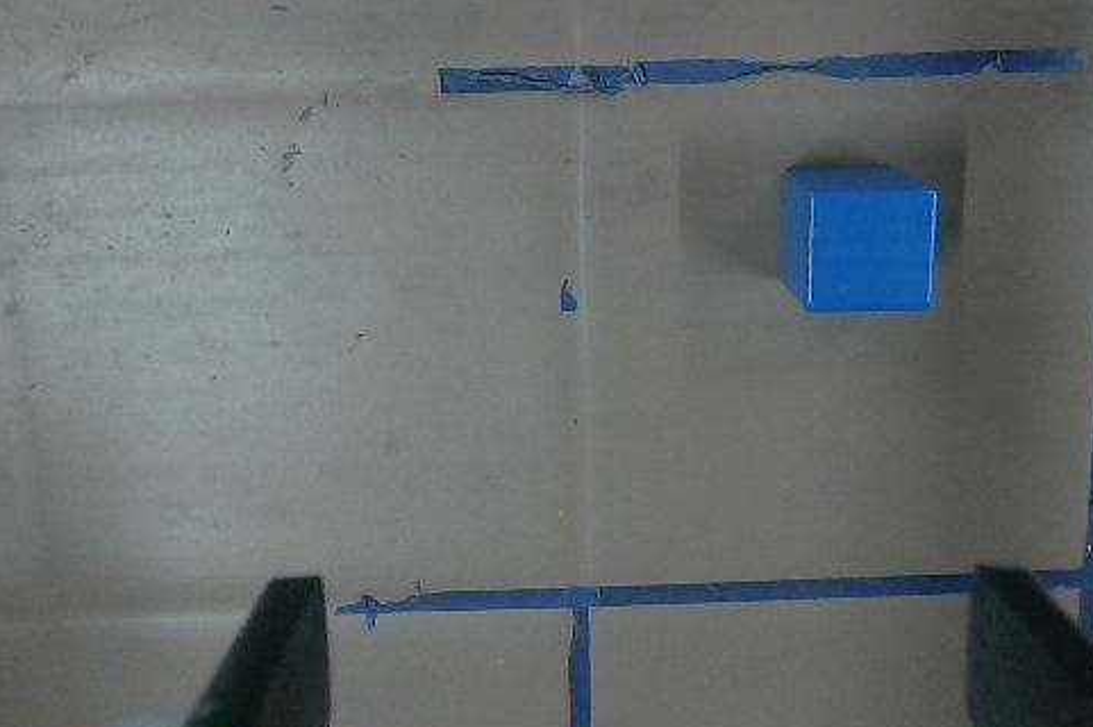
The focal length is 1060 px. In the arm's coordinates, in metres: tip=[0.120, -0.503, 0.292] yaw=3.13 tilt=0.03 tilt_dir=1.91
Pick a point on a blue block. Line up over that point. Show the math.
Blue block: at (860, 226)
Where the gripper would land: (586, 255)
Error right in the image: about 0.103 m
Error up in the image: about 0.017 m
Image right, in the arm's axes = (cos(yaw), sin(yaw)) = (cos(3.13), sin(3.13)) = (-1.000, 0.012)
Image up, in the arm's axes = (-sin(yaw), cos(yaw)) = (-0.012, -1.000)
Move = error right * image right + error up * image up = 0.103 * (-1.000, 0.012) + 0.017 * (-0.012, -1.000) = (-0.103, -0.016) m
New position = tip + move = (0.120, -0.503) + (-0.103, -0.016) = (0.017, -0.519) m
Length of the move = sqrt((-0.103)^2 + (-0.016)^2) = 0.104 m
Lined up already (within 0.02 m)? 0.104 >= 0.02, so no
